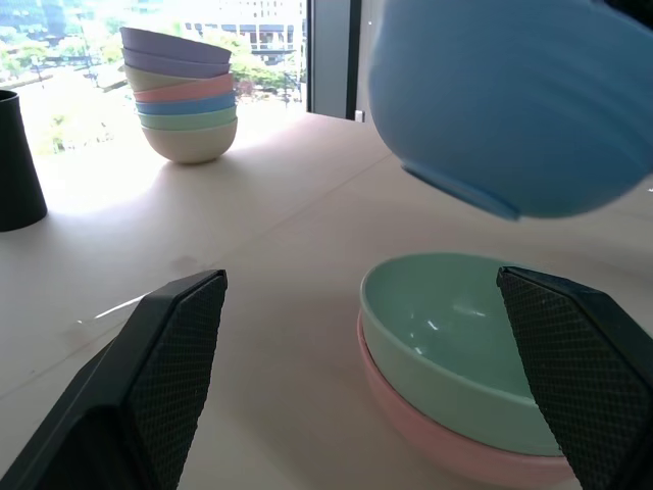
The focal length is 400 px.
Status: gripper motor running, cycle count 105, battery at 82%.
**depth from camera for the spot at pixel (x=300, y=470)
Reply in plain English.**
194 mm, roughly.

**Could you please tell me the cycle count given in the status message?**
105 cycles

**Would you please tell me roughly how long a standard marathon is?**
About 42.2 kilometres

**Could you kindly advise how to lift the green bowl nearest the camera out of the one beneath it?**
Grip its rim gently and lift straight up.

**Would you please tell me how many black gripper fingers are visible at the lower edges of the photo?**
Two fingers

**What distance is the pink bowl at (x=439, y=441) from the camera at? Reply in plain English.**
Approximately 165 mm.

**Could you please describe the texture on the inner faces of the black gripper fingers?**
They have a fine, grid-like texture.

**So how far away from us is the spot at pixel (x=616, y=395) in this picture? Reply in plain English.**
Estimated at 62 mm.

